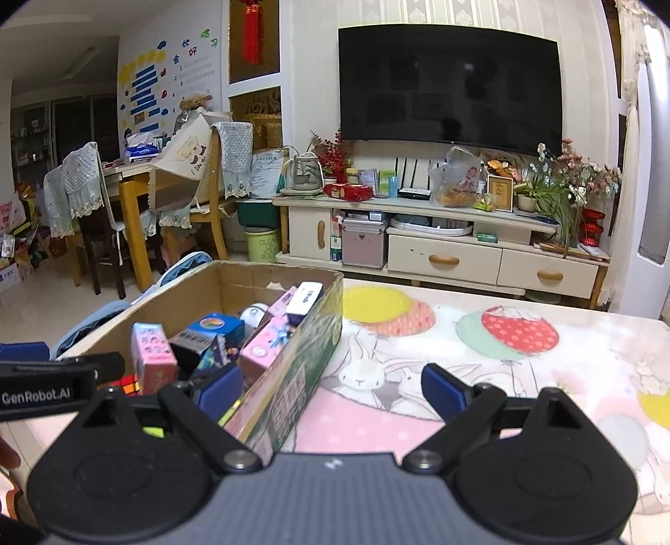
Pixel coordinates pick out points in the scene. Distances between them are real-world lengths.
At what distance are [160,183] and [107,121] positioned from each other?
3.107m

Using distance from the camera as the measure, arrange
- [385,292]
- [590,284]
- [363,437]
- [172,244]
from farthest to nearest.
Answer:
[172,244] → [590,284] → [385,292] → [363,437]

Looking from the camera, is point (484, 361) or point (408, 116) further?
point (408, 116)

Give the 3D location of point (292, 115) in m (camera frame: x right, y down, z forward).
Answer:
(-0.227, -0.986, 1.513)

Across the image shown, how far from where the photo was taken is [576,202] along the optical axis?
3.398 feet

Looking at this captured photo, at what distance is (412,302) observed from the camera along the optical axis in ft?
1.683

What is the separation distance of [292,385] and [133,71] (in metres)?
2.881

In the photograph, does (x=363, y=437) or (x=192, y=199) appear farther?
(x=192, y=199)

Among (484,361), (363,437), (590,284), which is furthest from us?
(590,284)

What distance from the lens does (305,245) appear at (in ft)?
5.013

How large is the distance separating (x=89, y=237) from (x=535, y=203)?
7.538 ft

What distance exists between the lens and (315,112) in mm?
1469

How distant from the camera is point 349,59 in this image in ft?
4.082

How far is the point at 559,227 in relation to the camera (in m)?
1.106

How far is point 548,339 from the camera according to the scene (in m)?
0.394

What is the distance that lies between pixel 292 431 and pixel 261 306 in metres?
0.186

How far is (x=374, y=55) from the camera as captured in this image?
119.9 cm

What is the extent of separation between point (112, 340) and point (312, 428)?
0.230m

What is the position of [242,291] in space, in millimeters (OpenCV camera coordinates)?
(-132, -3, 442)

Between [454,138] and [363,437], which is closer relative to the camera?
[363,437]

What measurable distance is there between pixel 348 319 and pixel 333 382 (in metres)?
0.143

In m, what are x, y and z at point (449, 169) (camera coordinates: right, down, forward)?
(0.499, -0.535, 1.196)

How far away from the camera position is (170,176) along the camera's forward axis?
50.56 inches
